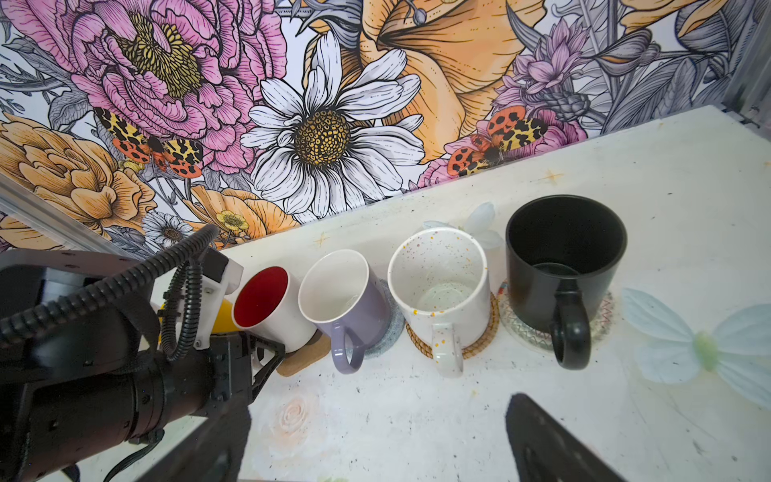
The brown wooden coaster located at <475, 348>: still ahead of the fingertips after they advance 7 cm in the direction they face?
yes
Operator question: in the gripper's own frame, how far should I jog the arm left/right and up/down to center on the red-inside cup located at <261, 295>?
left 15.5 cm / down 12.4 cm
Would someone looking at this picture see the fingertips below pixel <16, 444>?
no
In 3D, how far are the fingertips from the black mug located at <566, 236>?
24.5 cm
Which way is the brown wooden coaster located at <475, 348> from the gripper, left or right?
right
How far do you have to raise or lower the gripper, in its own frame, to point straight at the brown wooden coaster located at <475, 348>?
down 12.2 cm
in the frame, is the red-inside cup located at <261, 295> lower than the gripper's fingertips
no
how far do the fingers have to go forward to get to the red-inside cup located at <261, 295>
24.6 cm
